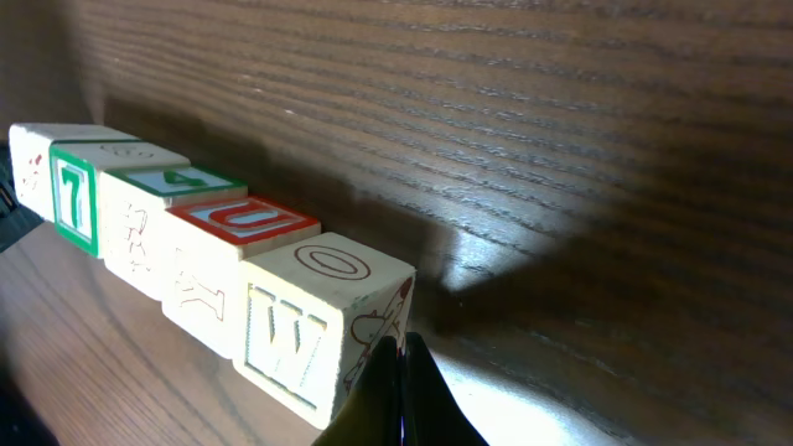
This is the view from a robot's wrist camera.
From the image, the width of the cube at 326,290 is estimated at 3.2 cm.
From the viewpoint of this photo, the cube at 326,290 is 7.7 cm away.
